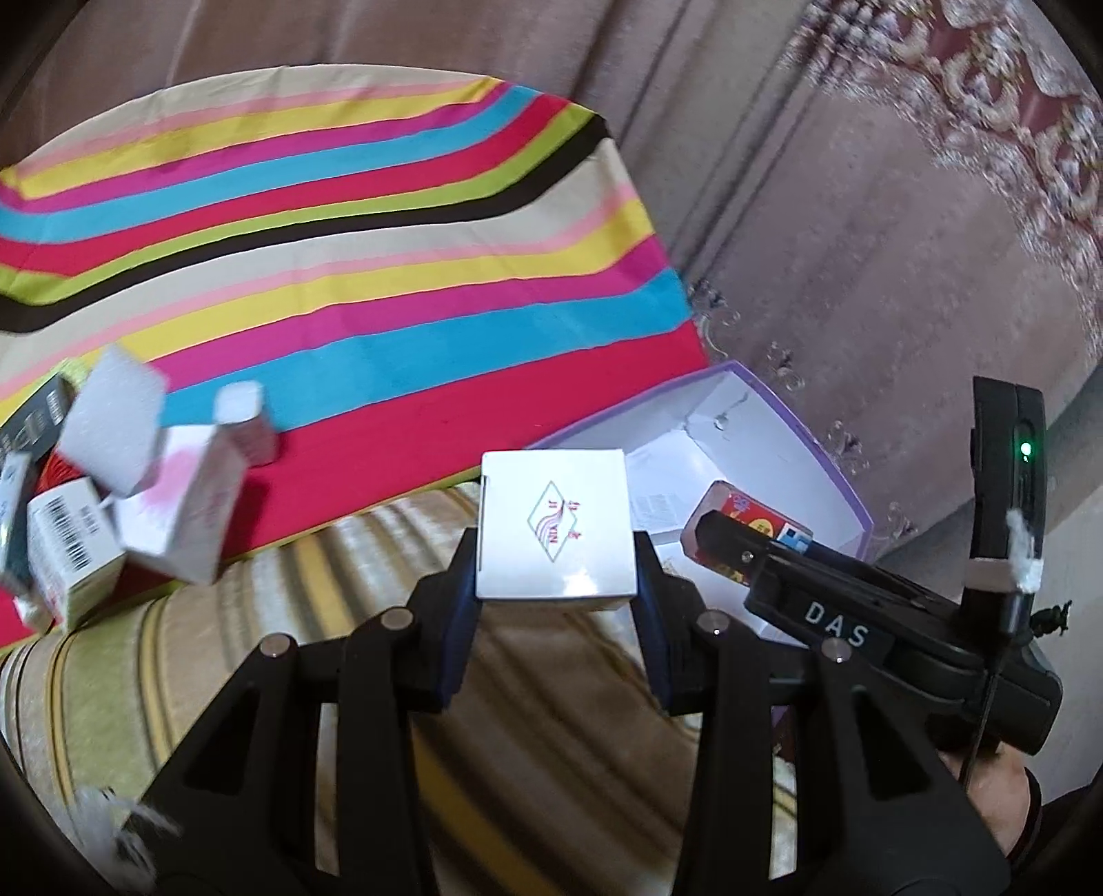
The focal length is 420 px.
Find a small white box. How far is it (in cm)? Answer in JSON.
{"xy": [553, 517], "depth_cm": 10.4}
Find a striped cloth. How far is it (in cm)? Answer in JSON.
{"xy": [553, 776], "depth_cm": 9.4}
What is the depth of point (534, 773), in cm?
9.4
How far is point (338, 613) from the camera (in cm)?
12.4
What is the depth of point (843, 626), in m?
0.089
